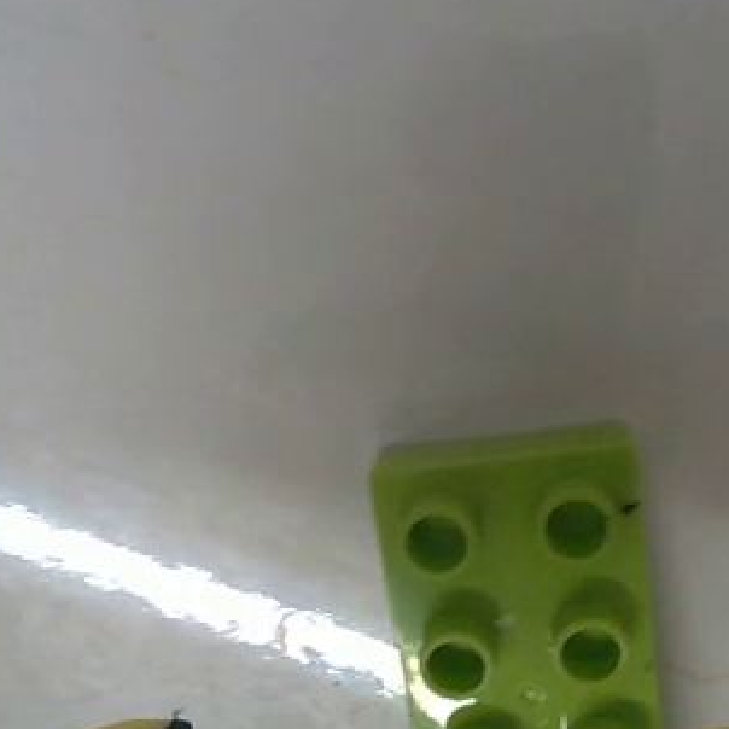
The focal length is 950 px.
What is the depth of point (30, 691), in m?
0.137
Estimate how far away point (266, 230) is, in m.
0.114
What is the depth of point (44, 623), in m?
0.133
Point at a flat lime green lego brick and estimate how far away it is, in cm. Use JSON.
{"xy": [525, 669], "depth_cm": 11.6}
